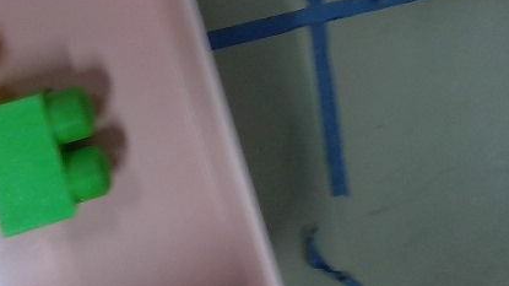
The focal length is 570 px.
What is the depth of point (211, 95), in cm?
20.5
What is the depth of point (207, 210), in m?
0.320
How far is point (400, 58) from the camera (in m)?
0.313
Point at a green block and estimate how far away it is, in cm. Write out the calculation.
Position in the image: (36, 179)
Opposite edges: (22, 98), (59, 220)
Size in pixels = sqrt((59 - 22)^2 + (220 - 98)^2) = 127 px
Physical size ≈ 6.2 cm
Depth = focal length * physical size / size in pixels = 570 * 6.2 / 127 = 27.8 cm
